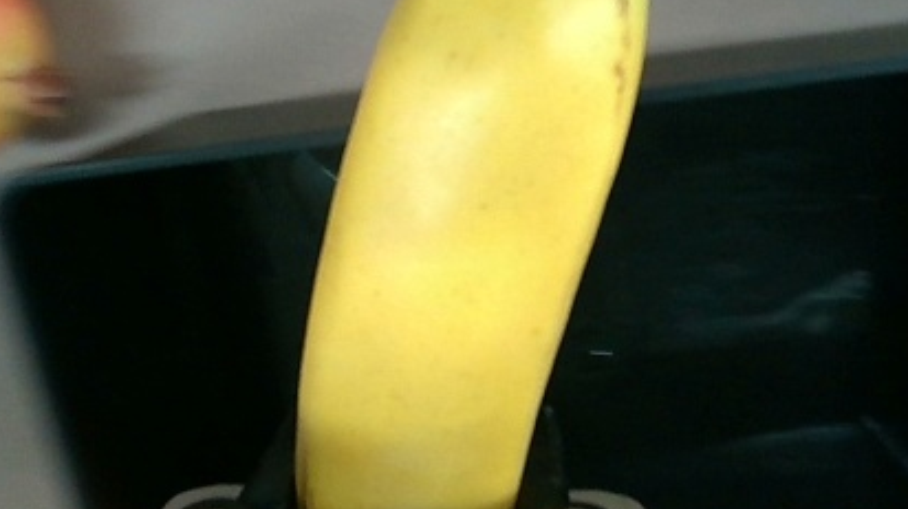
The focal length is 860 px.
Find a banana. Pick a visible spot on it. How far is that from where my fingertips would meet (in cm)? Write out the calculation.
Where the fingertips would meet: pixel (418, 482), depth ≈ 16.4 cm
Banana: pixel (496, 104), depth ≈ 10.6 cm
Ahead = object depth - fingertip depth = 10.6 - 16.4 = -5.8 cm
Right of the fingertips ≈ 1.3 cm
Down from the fingertips ≈ -6.9 cm
Total distance = sqrt(ahead^2 + right^2 + down^2) = sqrt((-5.8)^2 + 1.3^2 + (-6.9)^2) = 9.1 cm
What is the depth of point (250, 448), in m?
0.348
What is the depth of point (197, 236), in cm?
32.2
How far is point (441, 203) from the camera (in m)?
0.110
